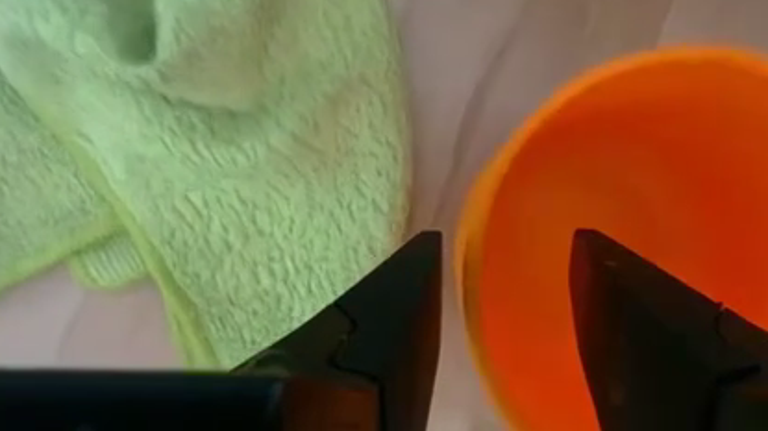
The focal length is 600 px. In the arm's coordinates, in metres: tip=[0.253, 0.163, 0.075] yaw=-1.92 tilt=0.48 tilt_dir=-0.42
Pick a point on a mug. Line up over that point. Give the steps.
Mug: at (728, 221)
Where the gripper would land: (481, 246)
Error right in the image: about 0.066 m
Error up in the image: about 0.007 m
Image right, in the arm's axes = (cos(yaw), sin(yaw)) = (cos(-1.92), sin(-1.92)) = (-0.342, -0.940)
Image up, in the arm's axes = (-sin(yaw), cos(yaw)) = (0.940, -0.342)
Move = error right * image right + error up * image up = 0.066 * (-0.342, -0.940) + 0.007 * (0.940, -0.342) = (-0.016, -0.064) m
New position = tip + move = (0.253, 0.163) + (-0.016, -0.064) = (0.237, 0.099) m
Distance to move = sqrt((-0.016)^2 + (-0.064)^2) = 0.066 m
Lined up to begin with (within 0.02 m)? 0.066 >= 0.02, so no
